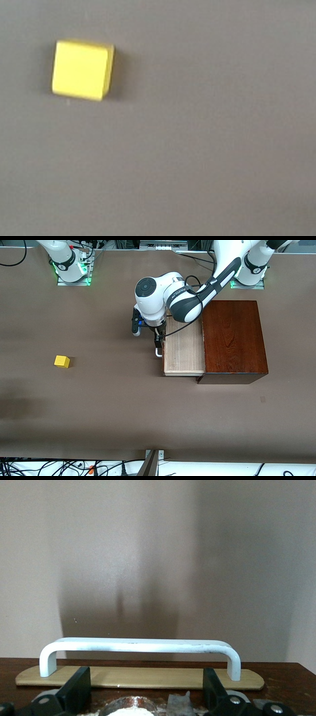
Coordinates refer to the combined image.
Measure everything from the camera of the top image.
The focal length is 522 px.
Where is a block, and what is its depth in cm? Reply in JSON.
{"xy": [81, 70], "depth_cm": 50.5}
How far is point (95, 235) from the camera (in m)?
0.591
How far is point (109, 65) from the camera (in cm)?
52.7
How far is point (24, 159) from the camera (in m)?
0.572
